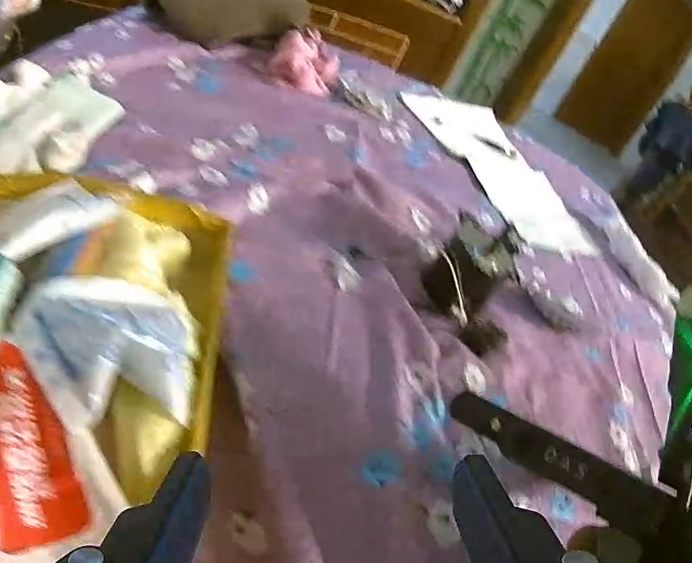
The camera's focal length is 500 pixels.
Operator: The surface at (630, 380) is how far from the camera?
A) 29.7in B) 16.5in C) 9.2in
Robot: B
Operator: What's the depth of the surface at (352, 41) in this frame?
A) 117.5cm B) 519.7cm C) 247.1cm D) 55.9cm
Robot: A
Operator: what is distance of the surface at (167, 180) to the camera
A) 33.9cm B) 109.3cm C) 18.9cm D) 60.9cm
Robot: A
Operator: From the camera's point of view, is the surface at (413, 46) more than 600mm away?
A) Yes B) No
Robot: A
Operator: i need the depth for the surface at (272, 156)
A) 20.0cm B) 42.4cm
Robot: B
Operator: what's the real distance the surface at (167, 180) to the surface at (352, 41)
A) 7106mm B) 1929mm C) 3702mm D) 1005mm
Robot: D
